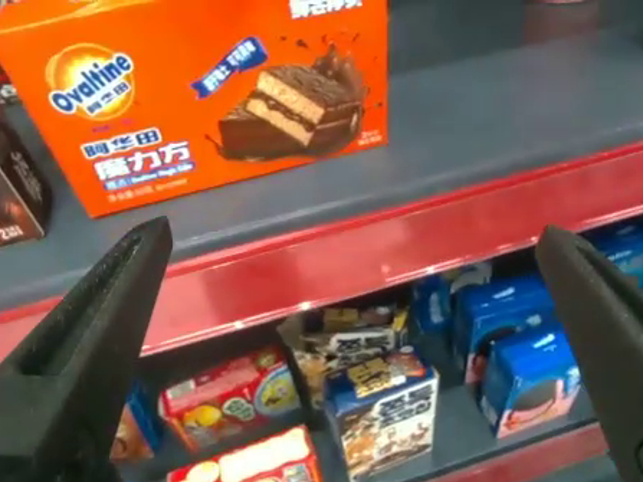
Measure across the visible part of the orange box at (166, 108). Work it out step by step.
Physical size ~ 17.7 cm
Edge pixels: (28, 108), (386, 108)
Size in pixels = 386 - 28 = 358 px
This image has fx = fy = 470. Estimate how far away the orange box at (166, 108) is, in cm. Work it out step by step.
Distance from the camera = focal length * physical size / size in pixels = 470 * 17.7 / 358 = 23.2 cm
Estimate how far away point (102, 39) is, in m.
0.200
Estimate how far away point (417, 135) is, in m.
0.278
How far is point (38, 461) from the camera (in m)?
0.066
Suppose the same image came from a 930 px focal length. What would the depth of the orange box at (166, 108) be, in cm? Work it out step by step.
Distance from the camera = focal length * physical size / size in pixels = 930 * 17.7 / 358 = 46.0 cm
